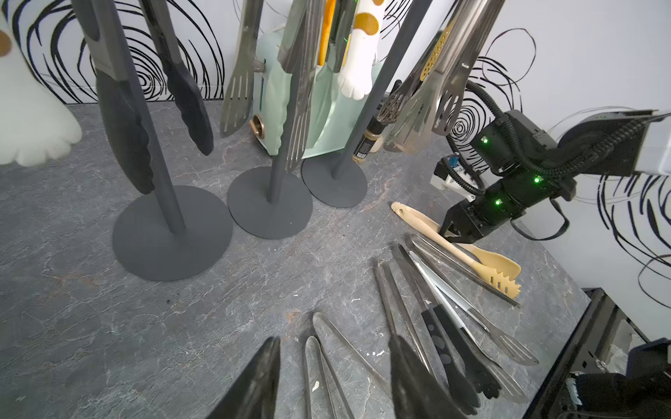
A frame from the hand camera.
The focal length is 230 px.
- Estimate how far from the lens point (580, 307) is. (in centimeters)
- approximately 51.1 cm
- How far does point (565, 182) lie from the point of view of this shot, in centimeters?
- approximately 30.1 cm
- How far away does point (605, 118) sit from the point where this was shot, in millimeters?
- approximately 259 mm
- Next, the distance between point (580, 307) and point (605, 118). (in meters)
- approximately 0.454 m
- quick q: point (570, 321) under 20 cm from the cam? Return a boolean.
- false
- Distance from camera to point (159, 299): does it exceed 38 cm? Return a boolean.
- false
